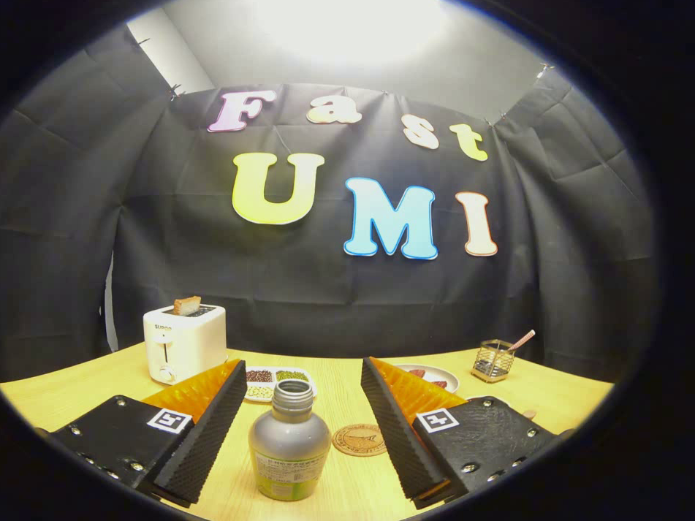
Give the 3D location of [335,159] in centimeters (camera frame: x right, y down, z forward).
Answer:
(-2.8, -40.2, 76.7)

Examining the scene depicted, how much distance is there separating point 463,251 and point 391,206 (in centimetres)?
32.4

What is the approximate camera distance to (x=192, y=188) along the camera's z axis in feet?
2.139

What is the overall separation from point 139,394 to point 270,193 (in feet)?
2.332

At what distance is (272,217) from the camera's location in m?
0.686

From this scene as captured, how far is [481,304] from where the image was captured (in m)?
0.785

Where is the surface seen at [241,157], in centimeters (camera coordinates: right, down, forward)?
(-35.1, -42.0, 70.6)

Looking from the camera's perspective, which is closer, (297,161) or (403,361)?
(403,361)

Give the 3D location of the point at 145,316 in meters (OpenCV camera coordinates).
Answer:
(-0.344, 0.112, 0.296)

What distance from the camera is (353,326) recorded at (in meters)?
0.681

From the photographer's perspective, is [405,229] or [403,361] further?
[405,229]

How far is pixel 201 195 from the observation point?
2.148 feet

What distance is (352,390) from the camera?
0.385m

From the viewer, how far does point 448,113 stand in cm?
97.6

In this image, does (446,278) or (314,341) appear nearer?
(314,341)

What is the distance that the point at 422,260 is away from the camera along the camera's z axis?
0.758m

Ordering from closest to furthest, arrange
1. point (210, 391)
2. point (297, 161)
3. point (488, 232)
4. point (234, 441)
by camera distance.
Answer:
point (210, 391), point (234, 441), point (297, 161), point (488, 232)

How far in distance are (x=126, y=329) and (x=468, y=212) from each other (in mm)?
1389

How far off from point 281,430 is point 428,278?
0.708m

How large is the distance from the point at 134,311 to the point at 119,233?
0.340 meters

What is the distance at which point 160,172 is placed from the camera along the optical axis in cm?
63.1

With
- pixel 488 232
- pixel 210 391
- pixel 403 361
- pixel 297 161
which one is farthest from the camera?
pixel 488 232

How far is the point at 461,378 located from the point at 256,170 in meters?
0.904
